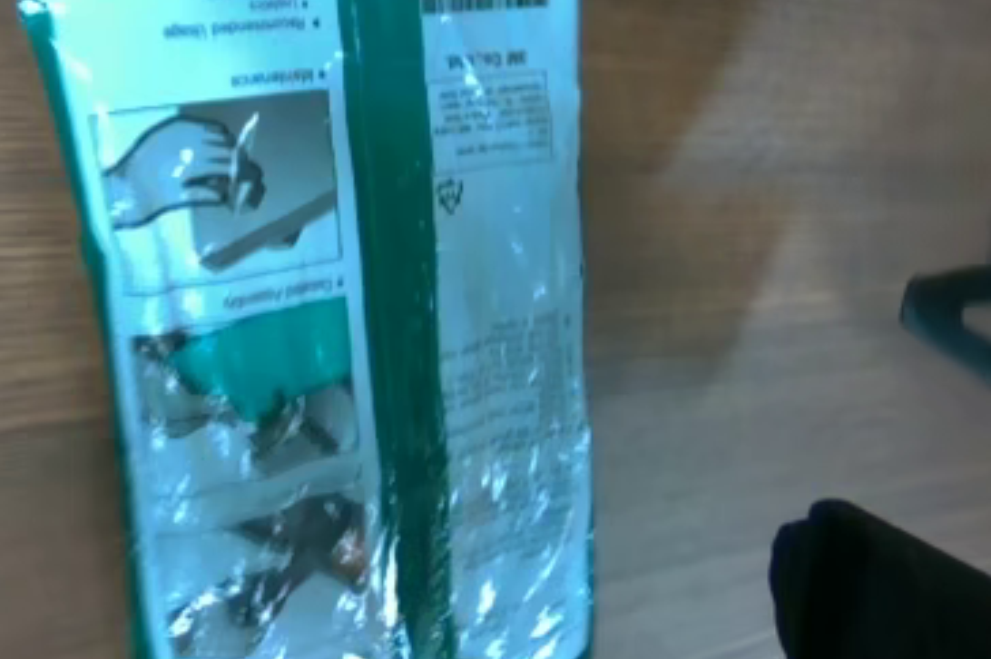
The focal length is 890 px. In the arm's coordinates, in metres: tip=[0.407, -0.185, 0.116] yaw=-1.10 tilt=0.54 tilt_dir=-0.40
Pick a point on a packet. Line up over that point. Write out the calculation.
Packet: pixel (319, 260)
Spot straight below the gripper: (169, 338)
Offset right in the picture ≈ 0.033 m
Offset up in the picture ≈ 0.016 m
Picture right, in the arm's axes = (cos(yaw), sin(yaw)) = (cos(-1.10), sin(-1.10)) = (0.454, -0.891)
Picture up, in the arm's axes = (-sin(yaw), cos(yaw)) = (0.891, 0.454)
Move = offset right × picture right + offset up × picture up = 0.033 × (0.454, -0.891) + 0.016 × (0.891, 0.454) = (0.029, -0.022) m
Goal = tip + move = (0.407, -0.185) + (0.029, -0.022) = (0.436, -0.207) m
Length of the move = √(0.029² + (-0.022)²) = 0.036 m
Lined up already (within 0.02 m)? 0.036 ≥ 0.02, so no
